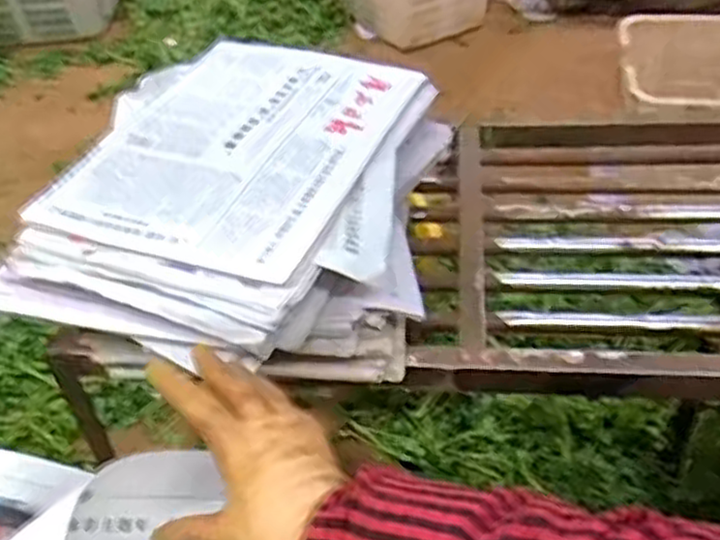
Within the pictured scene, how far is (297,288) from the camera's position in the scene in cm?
64.8

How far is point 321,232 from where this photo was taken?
0.686m

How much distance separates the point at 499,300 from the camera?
0.827 metres

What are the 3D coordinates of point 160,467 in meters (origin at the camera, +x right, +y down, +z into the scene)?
(-0.142, 0.141, 0.541)

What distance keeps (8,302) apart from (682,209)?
771mm

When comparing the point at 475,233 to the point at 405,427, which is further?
the point at 405,427

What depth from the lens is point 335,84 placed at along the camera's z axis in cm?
90.4

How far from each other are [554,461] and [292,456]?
1170 millimetres

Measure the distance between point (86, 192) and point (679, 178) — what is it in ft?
2.381

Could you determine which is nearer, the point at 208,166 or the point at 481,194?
the point at 208,166

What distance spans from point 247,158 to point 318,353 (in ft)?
0.746

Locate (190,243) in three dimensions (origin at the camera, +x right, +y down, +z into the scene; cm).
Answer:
(-15.3, -2.4, 68.8)

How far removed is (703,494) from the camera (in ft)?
4.771

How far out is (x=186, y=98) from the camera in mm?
884

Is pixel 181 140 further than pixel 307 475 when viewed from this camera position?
Yes

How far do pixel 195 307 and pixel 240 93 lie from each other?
34.9cm

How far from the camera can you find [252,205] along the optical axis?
2.369 ft

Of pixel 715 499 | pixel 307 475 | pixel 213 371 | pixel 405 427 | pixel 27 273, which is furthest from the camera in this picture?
pixel 405 427

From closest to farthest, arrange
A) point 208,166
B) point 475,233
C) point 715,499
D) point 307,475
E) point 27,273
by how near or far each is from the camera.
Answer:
point 307,475 < point 27,273 < point 208,166 < point 475,233 < point 715,499

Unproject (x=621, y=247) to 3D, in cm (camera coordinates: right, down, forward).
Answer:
(30.5, -2.6, 89.3)

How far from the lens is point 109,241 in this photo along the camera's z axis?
27.45 inches

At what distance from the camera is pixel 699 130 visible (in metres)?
1.071

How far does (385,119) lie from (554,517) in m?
0.518
